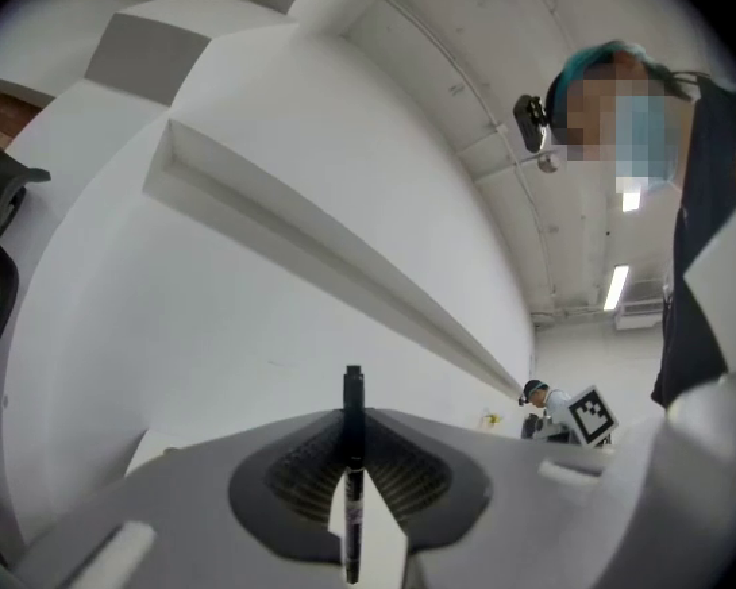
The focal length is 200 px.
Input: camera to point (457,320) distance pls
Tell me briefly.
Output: 995 millimeters from the camera.
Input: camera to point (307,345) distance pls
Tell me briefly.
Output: 620 millimeters from the camera.
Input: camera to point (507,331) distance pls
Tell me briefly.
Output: 1791 millimeters from the camera.
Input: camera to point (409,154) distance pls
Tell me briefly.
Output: 999 millimeters from the camera.
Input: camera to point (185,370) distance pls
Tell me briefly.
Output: 372 millimeters from the camera.
